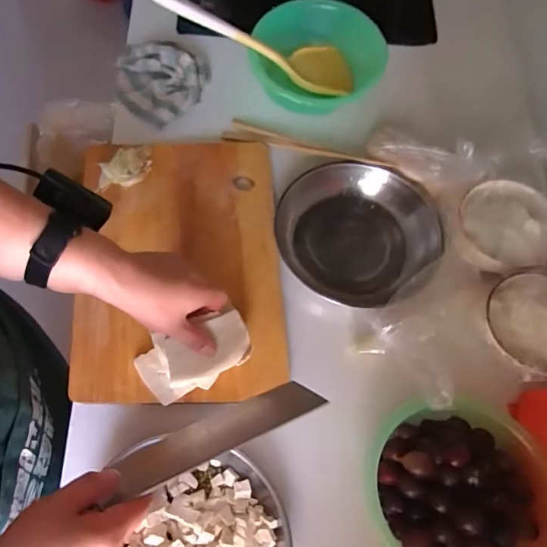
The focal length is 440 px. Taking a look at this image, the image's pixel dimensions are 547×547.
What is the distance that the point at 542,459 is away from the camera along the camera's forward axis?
0.49m

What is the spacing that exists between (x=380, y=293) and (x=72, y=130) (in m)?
0.59

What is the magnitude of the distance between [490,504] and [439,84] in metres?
0.61

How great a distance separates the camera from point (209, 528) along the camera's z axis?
43.9cm

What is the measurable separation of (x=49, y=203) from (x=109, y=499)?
0.25 meters

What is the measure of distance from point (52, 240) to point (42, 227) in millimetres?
15

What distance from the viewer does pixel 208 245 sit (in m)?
0.53

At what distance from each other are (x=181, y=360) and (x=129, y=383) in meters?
0.08

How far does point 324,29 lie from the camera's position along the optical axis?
71.1cm

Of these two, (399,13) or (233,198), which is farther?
(399,13)

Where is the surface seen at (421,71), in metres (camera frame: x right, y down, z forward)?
(0.220, -0.317, 0.781)

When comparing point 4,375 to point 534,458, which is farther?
point 534,458

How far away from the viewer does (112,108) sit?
760mm

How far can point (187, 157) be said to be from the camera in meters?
0.60

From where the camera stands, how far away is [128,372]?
0.48 metres

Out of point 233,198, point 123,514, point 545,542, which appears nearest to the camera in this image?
point 123,514

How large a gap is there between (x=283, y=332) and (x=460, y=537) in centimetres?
25.5

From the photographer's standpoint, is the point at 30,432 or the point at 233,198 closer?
the point at 30,432

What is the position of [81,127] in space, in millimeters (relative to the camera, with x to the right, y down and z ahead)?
(-349, -263, 748)

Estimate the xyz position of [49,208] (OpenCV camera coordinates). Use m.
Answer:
(-0.194, -0.057, 0.349)

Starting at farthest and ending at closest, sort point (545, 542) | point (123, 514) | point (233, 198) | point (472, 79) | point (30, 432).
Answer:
1. point (472, 79)
2. point (233, 198)
3. point (545, 542)
4. point (30, 432)
5. point (123, 514)

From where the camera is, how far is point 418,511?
458 mm

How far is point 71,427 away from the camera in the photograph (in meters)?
0.47
